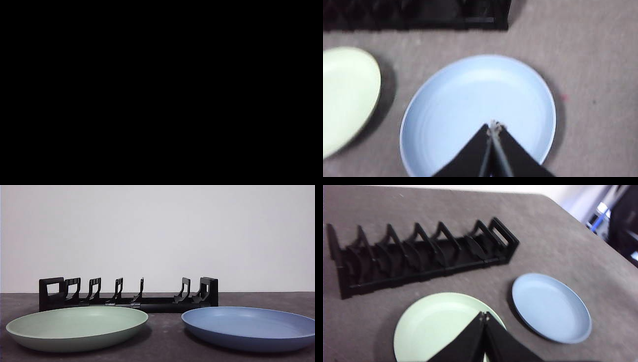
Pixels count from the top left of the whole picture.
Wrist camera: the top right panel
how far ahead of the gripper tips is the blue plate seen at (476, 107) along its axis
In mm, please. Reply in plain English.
Ignoring sideways offset, the blue plate seen at (476, 107) is ahead of the fingertips along the gripper's pointing direction by 262 mm.

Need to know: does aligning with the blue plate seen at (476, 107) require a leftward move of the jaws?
Yes.

